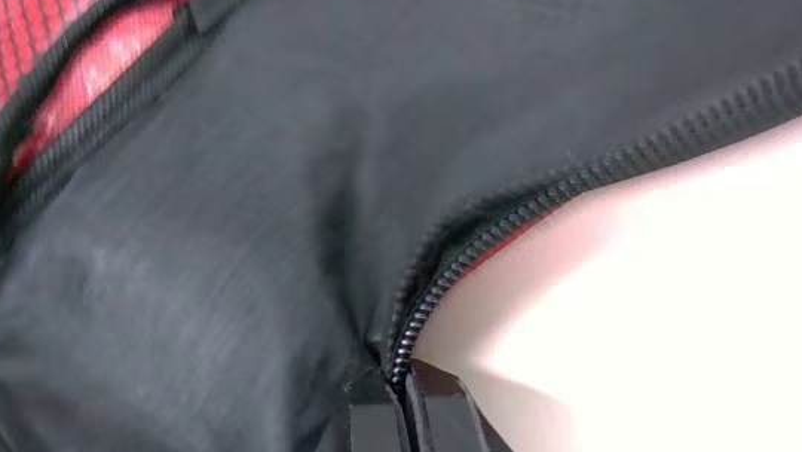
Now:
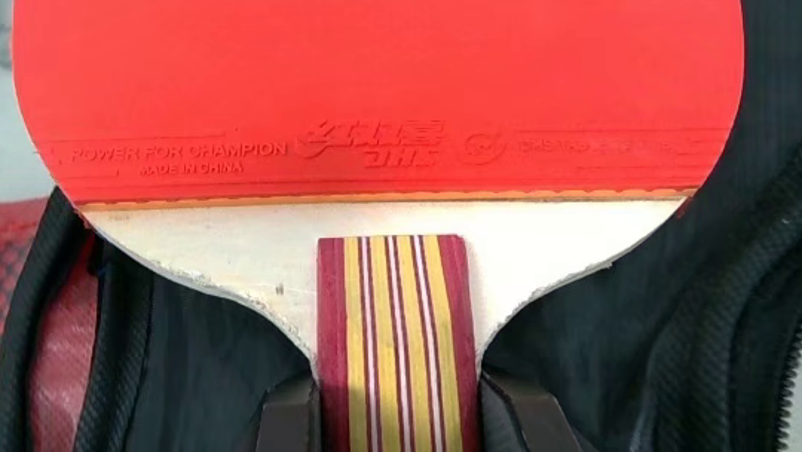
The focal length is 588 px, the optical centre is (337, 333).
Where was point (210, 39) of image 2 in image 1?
out of view
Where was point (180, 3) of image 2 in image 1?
out of view
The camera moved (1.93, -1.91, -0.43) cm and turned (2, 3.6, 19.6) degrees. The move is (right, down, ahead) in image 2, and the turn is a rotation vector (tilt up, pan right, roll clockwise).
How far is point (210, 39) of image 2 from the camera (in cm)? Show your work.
Same point in image 1: out of view, so can't triangulate
Depth ≈ 10.5 cm
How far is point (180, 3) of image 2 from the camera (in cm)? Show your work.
Same point in image 1: out of view, so can't triangulate
Depth ≈ 10.6 cm
